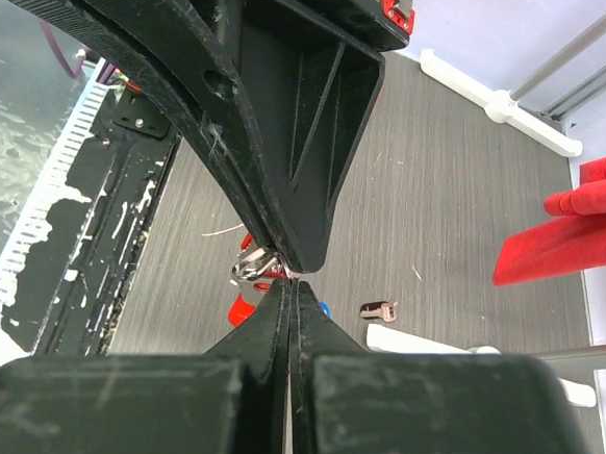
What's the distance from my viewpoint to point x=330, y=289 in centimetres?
54.3 centimeters
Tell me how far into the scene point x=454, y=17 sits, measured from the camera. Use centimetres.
75.6 centimeters
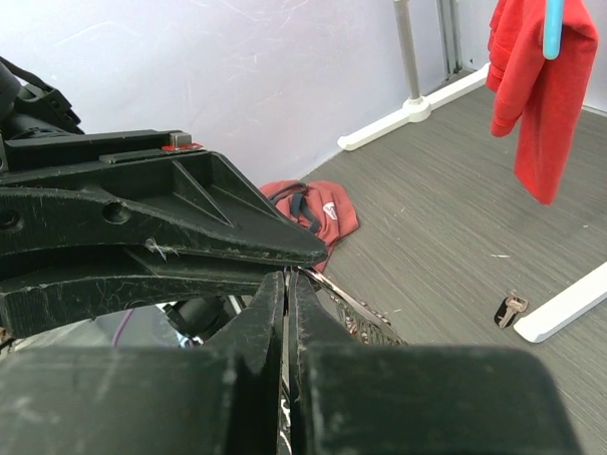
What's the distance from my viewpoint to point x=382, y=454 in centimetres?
2.9 centimeters
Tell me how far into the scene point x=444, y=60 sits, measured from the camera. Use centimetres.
96.5 centimeters
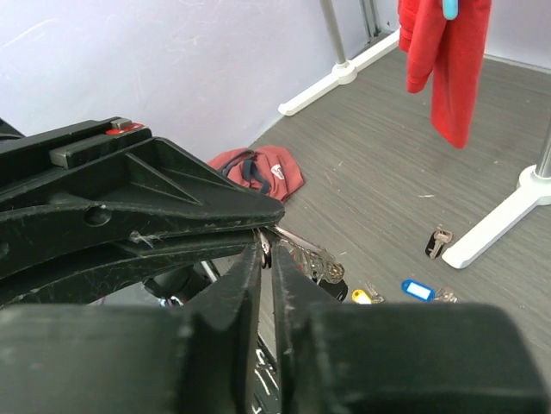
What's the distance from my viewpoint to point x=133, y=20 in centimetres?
63.5 centimeters
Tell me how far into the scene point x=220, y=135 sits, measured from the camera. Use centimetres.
86.8 centimeters
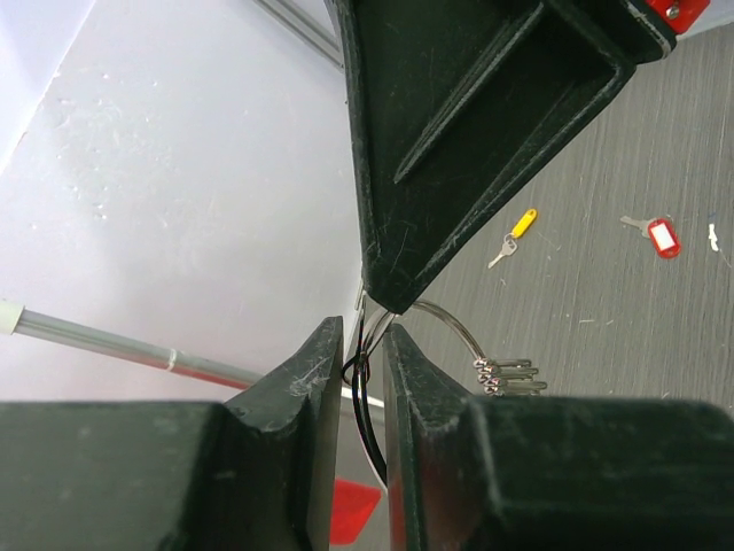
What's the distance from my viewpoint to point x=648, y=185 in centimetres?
52.4 centimeters
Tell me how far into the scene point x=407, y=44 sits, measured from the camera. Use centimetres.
10.0 centimeters
